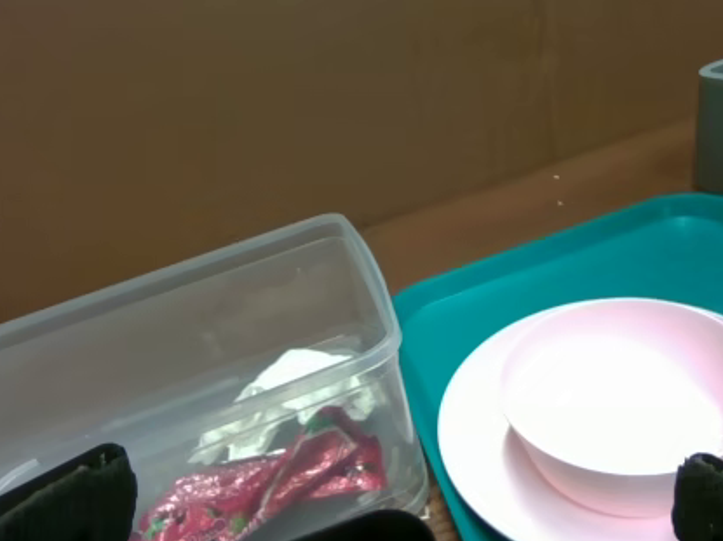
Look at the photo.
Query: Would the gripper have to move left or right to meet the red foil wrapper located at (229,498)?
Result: left
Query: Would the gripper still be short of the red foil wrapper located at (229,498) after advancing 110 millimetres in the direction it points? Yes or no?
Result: Yes.
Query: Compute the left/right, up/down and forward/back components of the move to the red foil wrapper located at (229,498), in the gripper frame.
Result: 92 millimetres left; 161 millimetres down; 141 millimetres forward.
